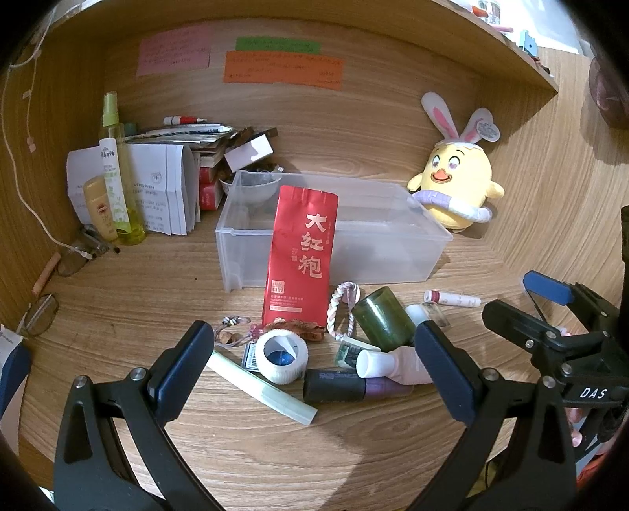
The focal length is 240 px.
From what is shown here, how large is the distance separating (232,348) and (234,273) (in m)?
0.075

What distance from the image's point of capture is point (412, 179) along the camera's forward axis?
1.577 ft

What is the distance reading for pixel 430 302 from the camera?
251 mm

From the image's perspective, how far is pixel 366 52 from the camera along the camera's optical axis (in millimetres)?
316

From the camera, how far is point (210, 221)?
35.1 centimetres

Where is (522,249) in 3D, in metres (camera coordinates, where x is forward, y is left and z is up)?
(0.321, -0.381, 0.009)

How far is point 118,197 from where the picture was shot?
0.235 metres

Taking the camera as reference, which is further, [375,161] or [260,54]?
[375,161]

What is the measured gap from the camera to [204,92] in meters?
0.322

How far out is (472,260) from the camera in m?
0.358

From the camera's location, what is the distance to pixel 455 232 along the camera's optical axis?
0.421 metres

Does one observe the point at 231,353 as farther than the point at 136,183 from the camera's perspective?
No

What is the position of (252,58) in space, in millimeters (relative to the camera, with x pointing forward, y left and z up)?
(302, 105, 333)

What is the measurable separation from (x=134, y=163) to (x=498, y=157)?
0.629 meters

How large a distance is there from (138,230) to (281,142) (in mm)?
289

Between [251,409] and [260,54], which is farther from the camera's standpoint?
[260,54]

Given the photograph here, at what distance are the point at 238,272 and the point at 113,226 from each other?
0.733 ft

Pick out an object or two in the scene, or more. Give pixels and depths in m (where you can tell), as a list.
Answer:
- dark green bottle [383,322]: 0.192 m
- clear plastic bin [334,252]
- yellow plush chick [456,185]: 0.357 m
- red tea pouch [301,260]: 0.209 m
- green spray bottle [118,169]: 0.215 m
